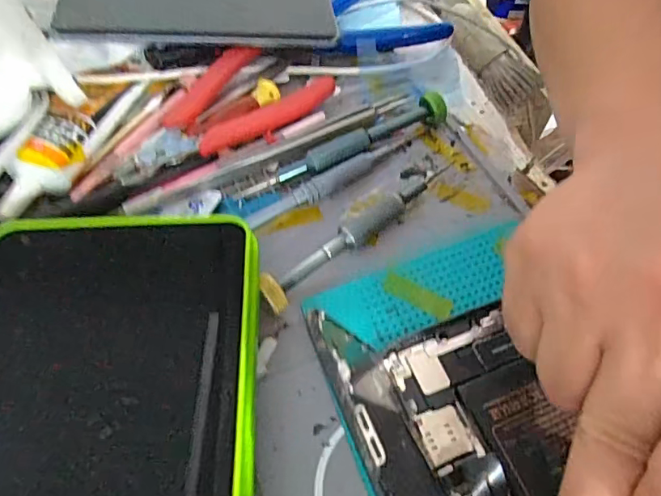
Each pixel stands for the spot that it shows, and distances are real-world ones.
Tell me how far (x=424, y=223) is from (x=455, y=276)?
36 millimetres

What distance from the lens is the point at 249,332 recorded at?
0.625 ft

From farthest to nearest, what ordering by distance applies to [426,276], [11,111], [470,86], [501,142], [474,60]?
[474,60] → [470,86] → [501,142] → [11,111] → [426,276]

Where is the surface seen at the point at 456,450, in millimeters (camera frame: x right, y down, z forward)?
(44, 71, 176)

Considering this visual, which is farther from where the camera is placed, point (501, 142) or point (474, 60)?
point (474, 60)

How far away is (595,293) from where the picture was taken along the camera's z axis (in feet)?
0.436

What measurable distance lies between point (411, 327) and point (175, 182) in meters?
0.136

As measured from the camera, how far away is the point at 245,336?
7.46 inches

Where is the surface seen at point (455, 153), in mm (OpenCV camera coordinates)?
(69, -52, 270)

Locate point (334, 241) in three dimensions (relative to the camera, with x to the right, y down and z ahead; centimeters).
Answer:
(0.2, -0.3, 22.8)

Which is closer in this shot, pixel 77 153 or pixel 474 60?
pixel 77 153

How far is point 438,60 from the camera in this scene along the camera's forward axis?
1.046 ft

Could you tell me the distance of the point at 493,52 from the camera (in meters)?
0.396

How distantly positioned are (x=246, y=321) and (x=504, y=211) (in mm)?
138

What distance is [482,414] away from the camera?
18.3 cm

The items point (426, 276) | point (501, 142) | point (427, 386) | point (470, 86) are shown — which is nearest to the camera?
point (427, 386)

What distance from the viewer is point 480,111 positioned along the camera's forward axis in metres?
0.301

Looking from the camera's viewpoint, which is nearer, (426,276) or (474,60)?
(426,276)

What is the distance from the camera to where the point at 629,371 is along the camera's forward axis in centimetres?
13.0

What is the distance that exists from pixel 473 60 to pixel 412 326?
279 mm

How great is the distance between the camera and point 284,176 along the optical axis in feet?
0.850

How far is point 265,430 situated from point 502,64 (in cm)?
34.0

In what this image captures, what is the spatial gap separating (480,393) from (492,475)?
31 millimetres
